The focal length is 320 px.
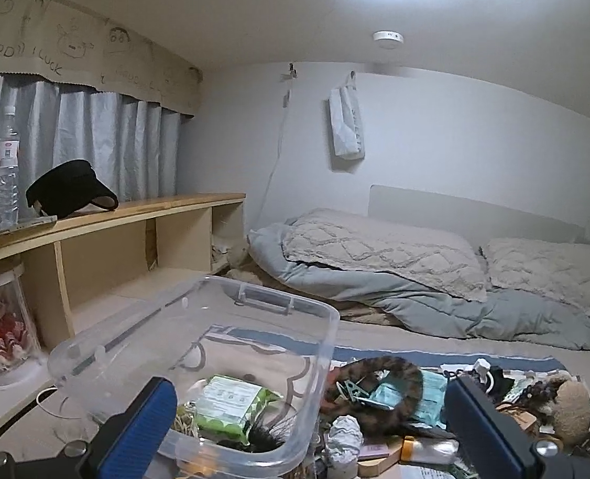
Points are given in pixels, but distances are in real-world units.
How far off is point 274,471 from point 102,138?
108.8 cm

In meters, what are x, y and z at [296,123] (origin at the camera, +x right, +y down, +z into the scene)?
(0.002, -0.522, 1.383)

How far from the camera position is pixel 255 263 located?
3.434 ft

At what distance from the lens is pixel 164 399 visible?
0.091 metres

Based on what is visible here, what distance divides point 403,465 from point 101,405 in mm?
420

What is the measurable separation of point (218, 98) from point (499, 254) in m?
1.393

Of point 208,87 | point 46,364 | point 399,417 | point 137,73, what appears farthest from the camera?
point 208,87

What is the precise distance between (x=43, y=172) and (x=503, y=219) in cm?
174.2

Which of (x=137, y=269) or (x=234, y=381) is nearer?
(x=234, y=381)

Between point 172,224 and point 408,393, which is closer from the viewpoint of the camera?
point 408,393

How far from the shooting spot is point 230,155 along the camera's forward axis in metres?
1.460

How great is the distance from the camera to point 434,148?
1281 millimetres

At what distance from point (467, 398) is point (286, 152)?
55.28 inches

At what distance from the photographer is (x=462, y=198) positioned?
1.277 metres

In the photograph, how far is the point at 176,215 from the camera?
1176 mm

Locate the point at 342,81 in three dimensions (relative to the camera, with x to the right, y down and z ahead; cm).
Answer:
(20.3, -71.4, 131.2)

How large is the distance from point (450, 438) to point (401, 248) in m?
0.698

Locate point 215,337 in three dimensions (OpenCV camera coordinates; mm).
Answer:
(-186, 221, 700)

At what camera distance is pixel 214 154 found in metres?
1.472

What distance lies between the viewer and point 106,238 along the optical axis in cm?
93.0

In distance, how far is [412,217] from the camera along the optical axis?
1.336 meters

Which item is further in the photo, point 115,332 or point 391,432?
point 391,432

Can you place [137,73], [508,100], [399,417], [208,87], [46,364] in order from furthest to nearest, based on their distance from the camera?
1. [208,87]
2. [508,100]
3. [137,73]
4. [46,364]
5. [399,417]
